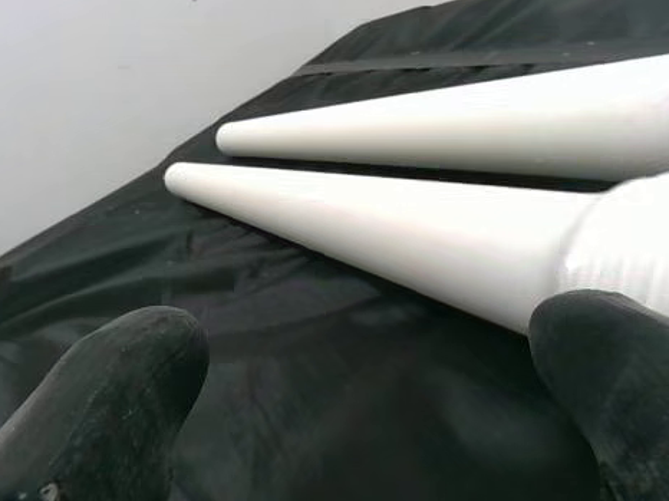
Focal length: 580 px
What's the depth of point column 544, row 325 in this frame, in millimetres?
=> The camera is 98 millimetres from point column 544, row 325.
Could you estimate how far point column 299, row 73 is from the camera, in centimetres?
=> I'd say 59.2 centimetres.
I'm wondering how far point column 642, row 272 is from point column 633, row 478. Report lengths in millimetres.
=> About 43 millimetres apart.
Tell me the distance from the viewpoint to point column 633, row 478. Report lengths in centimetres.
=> Estimated at 7.4 centimetres.
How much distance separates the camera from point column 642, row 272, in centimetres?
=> Its depth is about 10.4 centimetres.
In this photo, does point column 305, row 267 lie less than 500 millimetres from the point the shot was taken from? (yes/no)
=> yes
